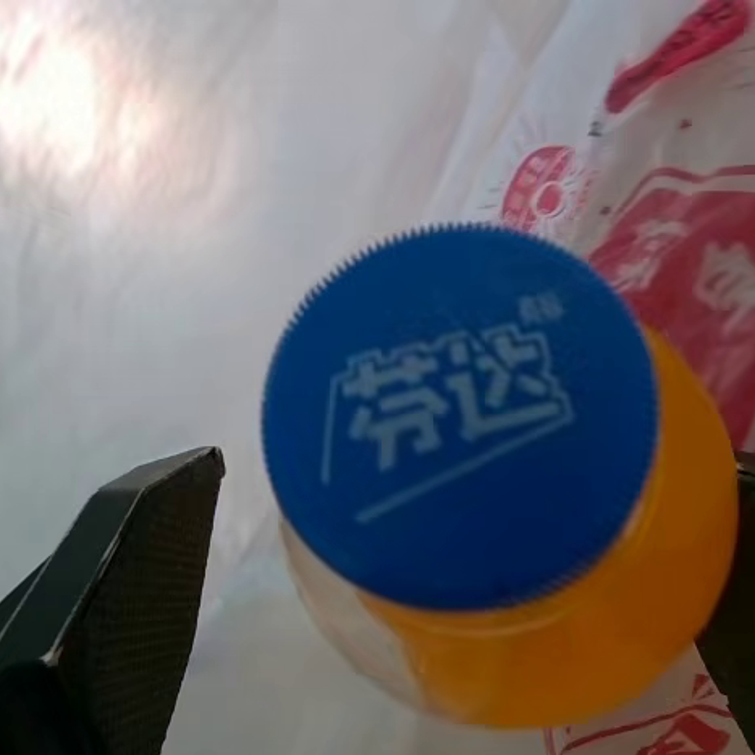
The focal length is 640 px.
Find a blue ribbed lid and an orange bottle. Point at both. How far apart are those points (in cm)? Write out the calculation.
Blue ribbed lid: pixel (461, 419), depth ≈ 6.0 cm
Orange bottle: pixel (510, 532), depth ≈ 5.8 cm
Offset in the image plane ≈ 1.1 cm
Depth offset = 6.0 - 5.8 = 0.2 cm
Distance = √(offset in the image plane² + depth offset²) = √(1.1² + 0.2²) = 1.1 cm
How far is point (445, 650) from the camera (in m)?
0.067
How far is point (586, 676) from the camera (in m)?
0.069
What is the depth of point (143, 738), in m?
0.072
